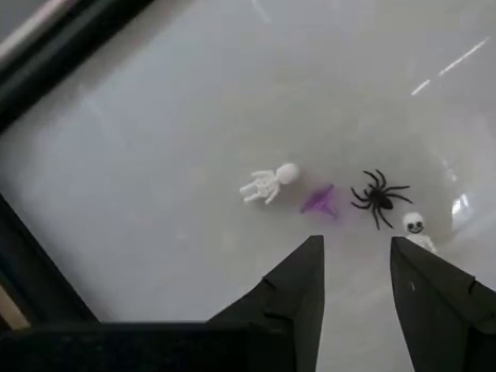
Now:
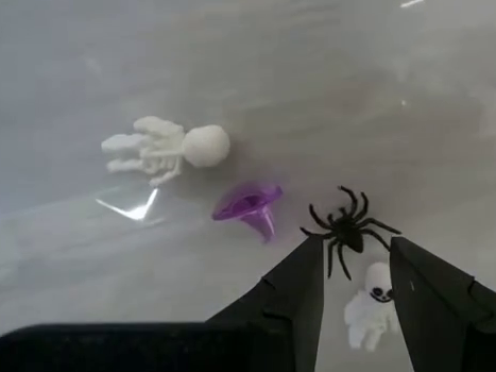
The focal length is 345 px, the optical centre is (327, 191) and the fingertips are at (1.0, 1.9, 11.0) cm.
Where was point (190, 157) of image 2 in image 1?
[282, 180]
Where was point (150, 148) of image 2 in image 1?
[261, 183]
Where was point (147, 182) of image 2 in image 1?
[264, 203]
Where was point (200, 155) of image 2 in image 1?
[286, 177]
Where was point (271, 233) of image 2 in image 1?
[334, 213]
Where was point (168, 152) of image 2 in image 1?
[271, 181]
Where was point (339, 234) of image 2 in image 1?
[375, 201]
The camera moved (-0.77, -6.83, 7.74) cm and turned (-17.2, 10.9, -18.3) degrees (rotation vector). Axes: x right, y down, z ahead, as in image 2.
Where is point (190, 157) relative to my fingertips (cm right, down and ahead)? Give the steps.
Same point in image 1: (282, 180)
Lens distortion: small
With the camera's turn undone = (282, 180) rotated by (17.2, -10.9, 18.3) degrees = (232, 44)
Disparity in y = 44 - 157 = -113 px
Pixels from centre = 44 - 191 = -147 px
Depth = (focal length * move down - pixels from centre * move ahead) / disparity = (345 * (-6.83) - (-147) * 7.74) / (-113) = (-2356.35 - (-1137.78)) / (-113) = -1218.57 / (-113) = 10.8 cm
Right of the camera = (x - centre x) * depth / focal length = (190 - 327) * 10.8 / 345 = -4.3 cm
Down from the camera = (y - centre y) * depth / focal length = (157 - 191) * 10.8 / 345 = -1.1 cm
From the fingertips = (right, down, depth) - fingertips = (-4.3, -1.1, 10.8) - (1.0, 1.9, 11.0) = (-5.3, -3.0, -0.2) cm
Would the fingertips close on that exact spot? no
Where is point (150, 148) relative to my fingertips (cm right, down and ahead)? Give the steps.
Same point in image 1: (261, 183)
Lens distortion: small
With the camera's turn undone = (261, 183) rotated by (17.2, -10.9, 18.3) degrees = (208, 38)
Disparity in y = 38 - 148 = -110 px
Pixels from centre = 38 - 191 = -153 px
Depth = (focal length * move down - pixels from centre * move ahead) / disparity = (345 * (-6.83) - (-153) * 7.74) / (-110) = (-2356.35 - (-1184.22)) / (-110) = -1172.13 / (-110) = 10.7 cm
Right of the camera = (x - centre x) * depth / focal length = (150 - 327) * 10.7 / 345 = -5.5 cm
Down from the camera = (y - centre y) * depth / focal length = (148 - 191) * 10.7 / 345 = -1.3 cm
From the fingertips = (right, down, depth) - fingertips = (-5.5, -1.3, 10.7) - (1.0, 1.9, 11.0) = (-6.5, -3.2, -0.3) cm
Would the fingertips close on that exact spot? no
